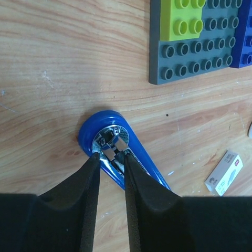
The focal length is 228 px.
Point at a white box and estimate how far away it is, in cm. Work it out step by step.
Position in the image: (224, 172)
Edges: (210, 193), (238, 154)
Apparent size = √((238 − 210)² + (193 − 154)²) = 48 px
Physical size ≈ 6.0 cm
Distance from the camera = focal length × physical size / apparent size = 228 × 6.0 / 48 = 28.5 cm
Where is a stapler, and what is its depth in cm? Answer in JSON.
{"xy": [109, 137], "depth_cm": 15.5}
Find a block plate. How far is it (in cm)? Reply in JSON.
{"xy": [200, 58], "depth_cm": 19.1}
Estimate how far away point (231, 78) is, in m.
0.246
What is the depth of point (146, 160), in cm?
17.5
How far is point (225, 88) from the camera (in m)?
0.245
